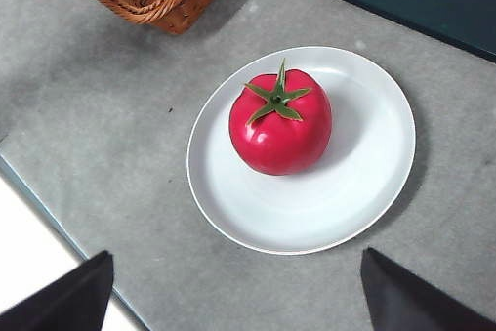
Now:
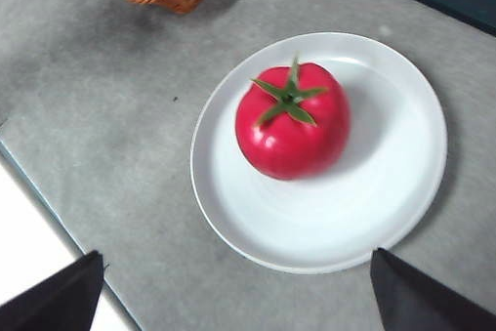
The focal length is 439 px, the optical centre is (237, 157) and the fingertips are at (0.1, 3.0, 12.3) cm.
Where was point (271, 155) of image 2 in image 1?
[263, 150]
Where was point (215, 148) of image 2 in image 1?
[209, 152]
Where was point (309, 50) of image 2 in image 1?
[292, 62]
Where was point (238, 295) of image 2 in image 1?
[233, 282]
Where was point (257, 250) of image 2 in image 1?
[250, 238]
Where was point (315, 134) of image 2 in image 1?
[302, 129]
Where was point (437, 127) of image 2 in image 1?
[408, 125]
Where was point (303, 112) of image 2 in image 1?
[291, 110]
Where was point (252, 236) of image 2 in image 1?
[245, 227]
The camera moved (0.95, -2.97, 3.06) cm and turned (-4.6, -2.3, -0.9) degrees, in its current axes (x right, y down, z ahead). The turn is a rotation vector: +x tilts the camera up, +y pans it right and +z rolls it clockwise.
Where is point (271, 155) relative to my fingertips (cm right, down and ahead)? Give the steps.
In image 1: (263, 150)
Lens distortion: small
Corrected for the turn = (263, 150) rotated by (4.6, 2.3, 0.9) degrees = (281, 115)
Disparity in y = 115 - 155 = -40 px
Pixels from centre = 115 - 157 = -42 px
Depth = (focal length * move down - pixels from centre * move ahead) / disparity = (439 * (-2.97) - (-42) * 3.06) / (-40) = (-1303.83 - (-128.52)) / (-40) = -1175.31 / (-40) = 29.4 cm
Right of the camera = (x - centre x) * depth / focal length = (271 - 237) * 29.4 / 439 = 2.3 cm
Down from the camera = (y - centre y) * depth / focal length = (155 - 157) * 29.4 / 439 = -0.1 cm
From the fingertips = (right, down, depth) - fingertips = (2.3, -0.1, 29.4) - (0.1, 3.0, 12.3) = (2.2, -3.1, 17.1) cm
Between the fingers? no
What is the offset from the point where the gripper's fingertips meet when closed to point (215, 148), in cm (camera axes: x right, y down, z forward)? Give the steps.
In image 1: (209, 152)
Lens distortion: small
Corrected for the turn = (209, 152) rotated by (4.6, 2.3, 0.9) degrees = (227, 116)
Disparity in y = 116 - 148 = -32 px
Pixels from centre = 116 - 157 = -41 px
Depth = (focal length * move down - pixels from centre * move ahead) / disparity = (439 * (-2.97) - (-41) * 3.06) / (-32) = (-1303.83 - (-125.46)) / (-32) = -1178.37 / (-32) = 36.8 cm
Right of the camera = (x - centre x) * depth / focal length = (215 - 237) * 36.8 / 439 = -1.8 cm
Down from the camera = (y - centre y) * depth / focal length = (148 - 157) * 36.8 / 439 = -0.8 cm
From the fingertips = (right, down, depth) - fingertips = (-1.8, -0.8, 36.8) - (0.1, 3.0, 12.3) = (-1.9, -3.8, 24.5) cm
Between the fingers? no
